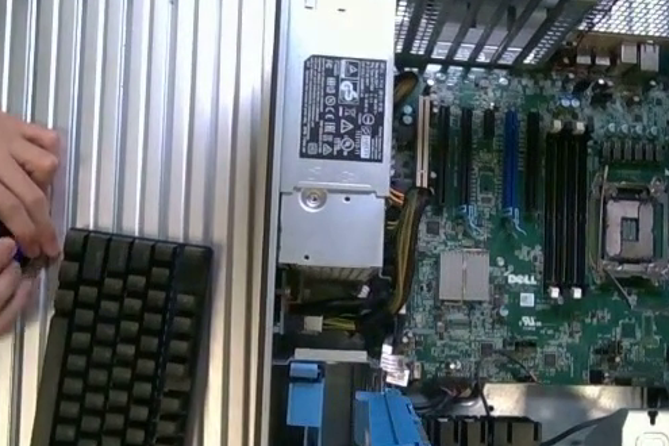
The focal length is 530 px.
Question: The black label is where the motherboard seen at (569,261) has to end up. Which way does it move, left or right?
Answer: left

Question: Using the motherboard seen at (569,261) as the anchor, which vertical direction in the image is the black label? Answer up or down.
Answer: up

Question: Taking the motherboard seen at (569,261) as the reference, is the black label closer or farther from the camera's point of view?
Answer: closer

Question: Is the gripper opening of 70 millimetres too narrow to fit around the black label?
Answer: nope

